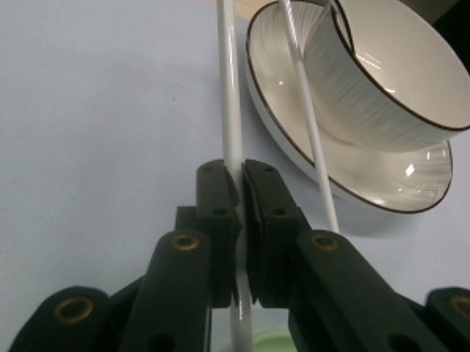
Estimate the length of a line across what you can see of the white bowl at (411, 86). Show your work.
Physical span ~ 9.5 cm
Edge pixels: (318, 27), (449, 137)
Span in the image = sqrt((449 - 318)**2 + (137 - 27)**2) = 171 px
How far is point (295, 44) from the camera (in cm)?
22.3
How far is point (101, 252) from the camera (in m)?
0.15
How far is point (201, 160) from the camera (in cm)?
19.9
